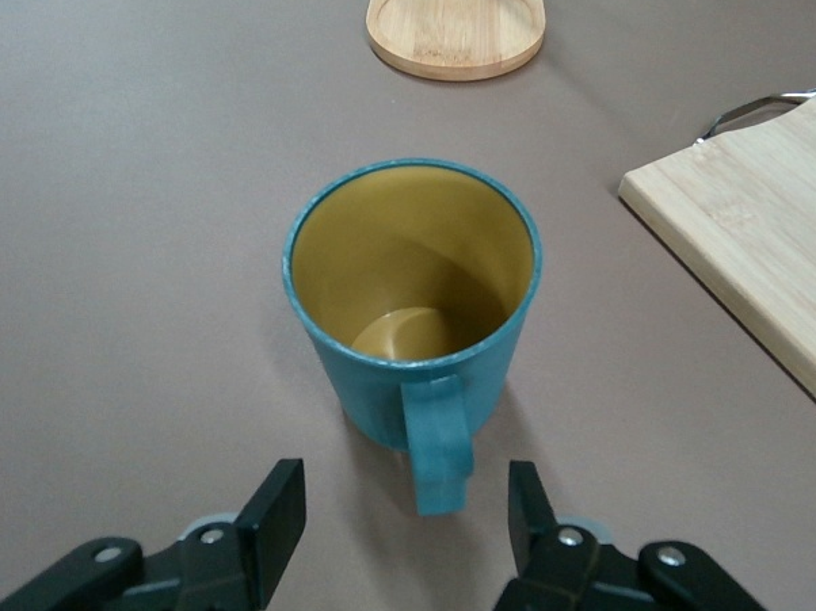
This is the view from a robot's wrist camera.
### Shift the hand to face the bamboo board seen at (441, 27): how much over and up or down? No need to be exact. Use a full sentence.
The gripper is lined up with the bamboo board seen at (441, 27) once it moves 12 mm right and 251 mm up.

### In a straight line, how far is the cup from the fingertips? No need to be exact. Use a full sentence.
The cup lies roughly 109 mm from the fingertips.

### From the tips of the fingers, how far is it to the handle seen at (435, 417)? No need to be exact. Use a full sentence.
The gap from the gripper tips to the handle seen at (435, 417) is around 34 mm.

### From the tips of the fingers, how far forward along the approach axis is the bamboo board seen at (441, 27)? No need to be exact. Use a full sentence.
To be level with the bamboo board seen at (441, 27), the gripper must still advance 254 mm.

